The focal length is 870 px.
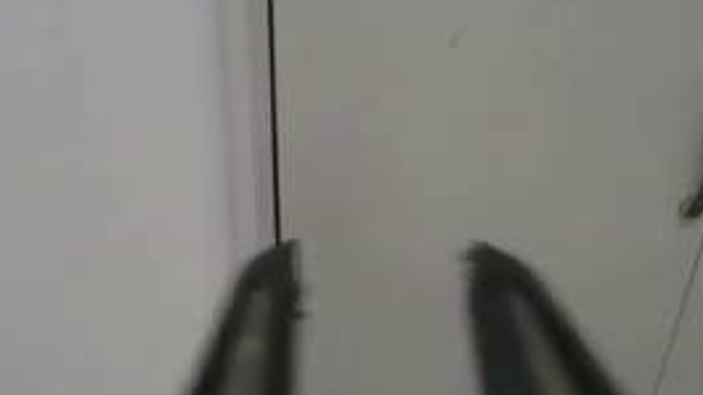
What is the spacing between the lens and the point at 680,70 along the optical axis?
340 mm

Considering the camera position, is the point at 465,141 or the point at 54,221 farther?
the point at 54,221

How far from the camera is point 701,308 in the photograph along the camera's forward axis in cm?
41.1

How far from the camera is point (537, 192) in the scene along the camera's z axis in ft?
1.164

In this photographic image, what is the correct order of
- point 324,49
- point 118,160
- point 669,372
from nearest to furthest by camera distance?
point 324,49 < point 669,372 < point 118,160

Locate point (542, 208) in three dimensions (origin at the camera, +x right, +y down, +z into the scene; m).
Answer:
(0.078, 0.005, 0.360)

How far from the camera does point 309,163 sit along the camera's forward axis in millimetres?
322

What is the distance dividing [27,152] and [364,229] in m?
0.281

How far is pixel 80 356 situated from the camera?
0.611 m

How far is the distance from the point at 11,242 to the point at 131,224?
0.078m

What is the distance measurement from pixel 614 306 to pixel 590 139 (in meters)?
0.092

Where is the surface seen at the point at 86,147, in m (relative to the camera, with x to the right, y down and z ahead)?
(-0.164, -0.031, 0.538)

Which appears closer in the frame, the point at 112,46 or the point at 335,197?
the point at 335,197

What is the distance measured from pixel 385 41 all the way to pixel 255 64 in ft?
0.149

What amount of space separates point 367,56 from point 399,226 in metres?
0.073

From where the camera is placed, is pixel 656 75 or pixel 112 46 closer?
pixel 656 75

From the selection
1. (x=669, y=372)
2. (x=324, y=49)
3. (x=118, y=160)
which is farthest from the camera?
(x=118, y=160)

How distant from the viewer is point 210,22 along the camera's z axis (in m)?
0.517

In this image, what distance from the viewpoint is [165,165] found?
553 mm

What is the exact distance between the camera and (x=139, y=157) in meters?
0.548

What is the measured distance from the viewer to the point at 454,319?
38.0cm

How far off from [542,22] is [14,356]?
453 millimetres

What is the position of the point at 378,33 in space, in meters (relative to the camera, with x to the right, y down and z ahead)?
(0.009, -0.055, 0.304)
